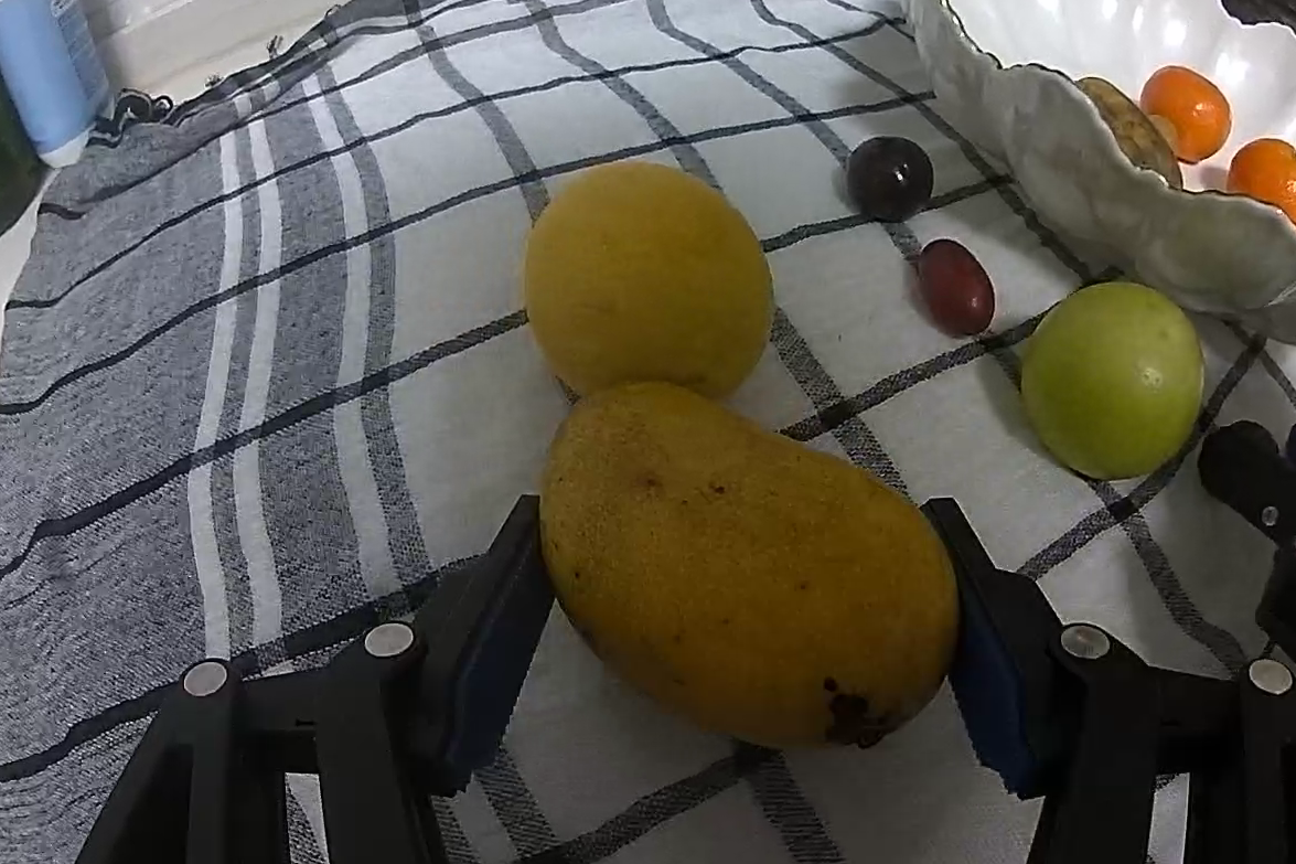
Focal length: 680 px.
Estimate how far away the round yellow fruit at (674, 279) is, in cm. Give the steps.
Real size ~ 5.2 cm
Endpoints: (524, 277), (771, 281)
Size in pixels = sqrt((771 - 524)**2 + (281 - 277)**2) = 247 px
Depth = focal length * real size / size in pixels = 680 * 5.2 / 247 = 14.3 cm
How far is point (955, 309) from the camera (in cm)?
17.8
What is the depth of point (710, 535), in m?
0.090
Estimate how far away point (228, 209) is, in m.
0.203
